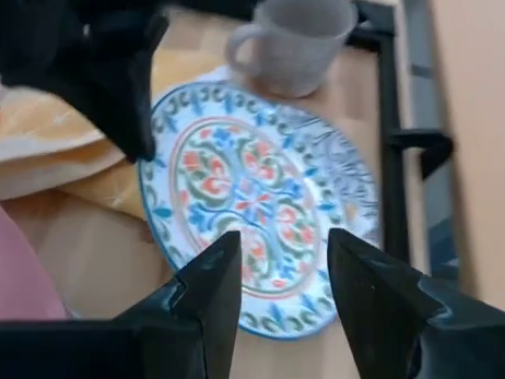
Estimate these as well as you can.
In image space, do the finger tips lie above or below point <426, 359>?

above

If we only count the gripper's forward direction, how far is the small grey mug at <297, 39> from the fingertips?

26.8 centimeters

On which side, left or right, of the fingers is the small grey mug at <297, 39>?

right

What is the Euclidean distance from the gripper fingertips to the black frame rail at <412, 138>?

32.0 centimeters

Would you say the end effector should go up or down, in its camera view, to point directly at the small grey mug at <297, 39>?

up

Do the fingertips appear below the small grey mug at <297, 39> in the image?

yes

